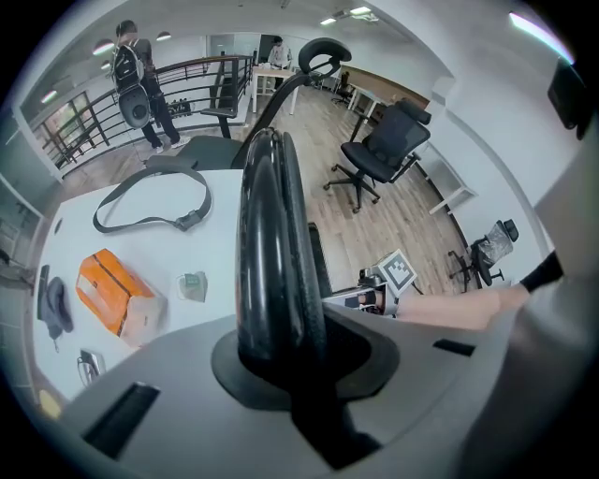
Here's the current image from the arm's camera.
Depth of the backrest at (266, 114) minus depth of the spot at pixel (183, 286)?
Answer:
Depth difference is 176 mm.
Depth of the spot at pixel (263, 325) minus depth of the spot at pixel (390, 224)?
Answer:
Depth difference is -1362 mm.
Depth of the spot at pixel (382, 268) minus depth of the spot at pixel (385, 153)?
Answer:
Depth difference is -996 mm.
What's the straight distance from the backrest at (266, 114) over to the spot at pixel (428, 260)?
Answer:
roughly 2029 mm
